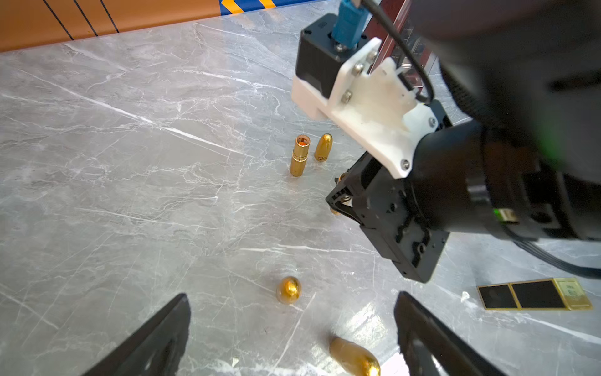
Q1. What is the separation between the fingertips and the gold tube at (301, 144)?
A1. ~165 millimetres

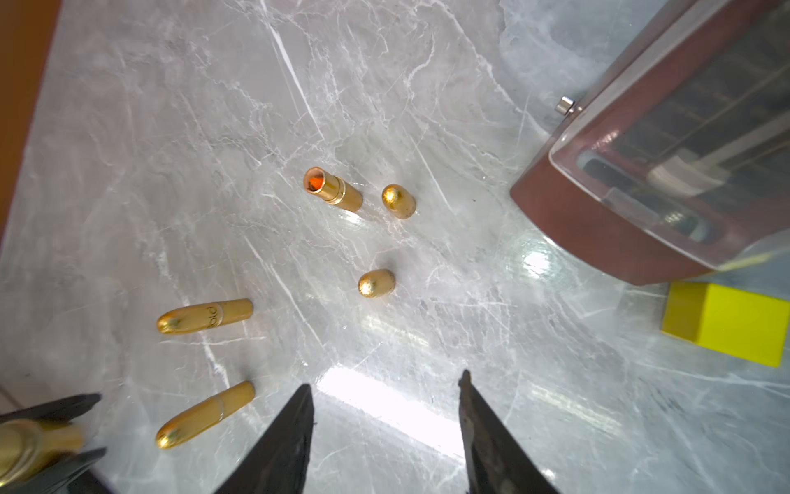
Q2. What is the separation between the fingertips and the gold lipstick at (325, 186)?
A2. ~121 millimetres

